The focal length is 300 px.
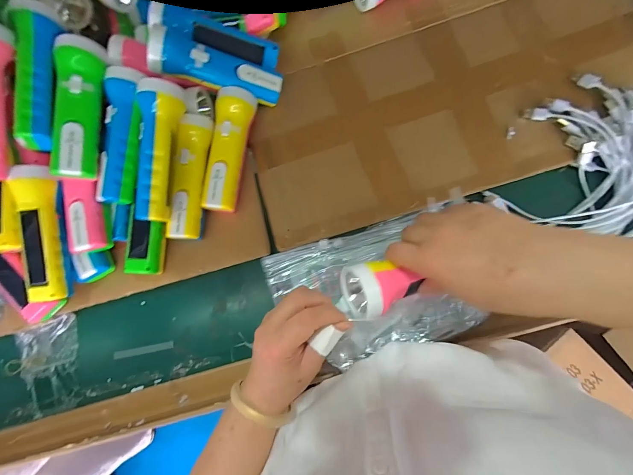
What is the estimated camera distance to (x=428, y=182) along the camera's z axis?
38.7 centimetres

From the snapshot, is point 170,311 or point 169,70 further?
point 170,311

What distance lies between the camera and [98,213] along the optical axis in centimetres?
36.3

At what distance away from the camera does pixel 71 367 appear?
1.383ft

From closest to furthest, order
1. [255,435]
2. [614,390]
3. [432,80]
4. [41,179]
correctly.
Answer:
[255,435] → [41,179] → [432,80] → [614,390]

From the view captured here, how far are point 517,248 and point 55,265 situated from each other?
48.1 cm

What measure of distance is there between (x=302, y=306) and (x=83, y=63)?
14.72 inches

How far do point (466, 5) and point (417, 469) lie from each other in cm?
54.9

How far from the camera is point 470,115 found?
0.39 m

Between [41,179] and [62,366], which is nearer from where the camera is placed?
[41,179]

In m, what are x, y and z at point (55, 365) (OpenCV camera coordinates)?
(-0.366, 0.179, 0.418)

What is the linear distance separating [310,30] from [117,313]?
501mm

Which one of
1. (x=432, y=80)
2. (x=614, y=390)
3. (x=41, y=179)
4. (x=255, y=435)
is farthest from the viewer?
(x=614, y=390)

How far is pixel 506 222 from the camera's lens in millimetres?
214

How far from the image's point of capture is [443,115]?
397mm

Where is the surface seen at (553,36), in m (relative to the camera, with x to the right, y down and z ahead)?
(0.318, -0.269, 0.399)

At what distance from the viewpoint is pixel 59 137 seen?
33.2cm

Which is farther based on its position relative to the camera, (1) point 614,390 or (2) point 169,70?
(1) point 614,390

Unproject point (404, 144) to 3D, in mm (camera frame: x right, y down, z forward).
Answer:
(118, -126, 401)

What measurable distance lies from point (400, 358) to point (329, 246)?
0.16 metres

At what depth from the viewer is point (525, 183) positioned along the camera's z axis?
37.8 cm

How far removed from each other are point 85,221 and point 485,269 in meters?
0.43

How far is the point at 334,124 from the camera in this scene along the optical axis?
41.9 centimetres
